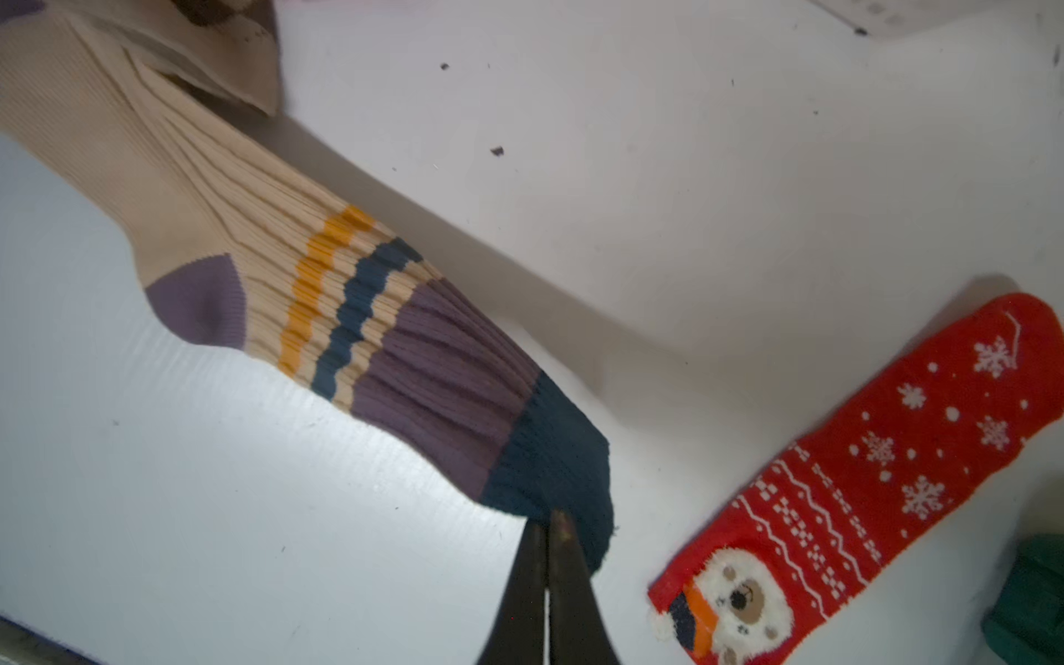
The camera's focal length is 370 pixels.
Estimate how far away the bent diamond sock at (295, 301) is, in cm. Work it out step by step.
Physical size ≈ 7.8 cm
Edge pixels: (256, 357), (358, 211)
Apparent size = √((358 − 256)² + (357 − 211)²) = 178 px
Distance = focal length × physical size ÷ apparent size = 370 × 7.8 ÷ 178 = 16.2 cm
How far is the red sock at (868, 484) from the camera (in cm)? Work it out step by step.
Physical size ≈ 7.4 cm
Edge pixels: (820, 429), (916, 539)
Apparent size = √((916 − 820)² + (539 − 429)²) = 146 px
Distance = focal length × physical size ÷ apparent size = 370 × 7.4 ÷ 146 = 18.8 cm
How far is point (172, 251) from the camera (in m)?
0.161
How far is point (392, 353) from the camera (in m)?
0.149
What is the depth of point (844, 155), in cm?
19.3
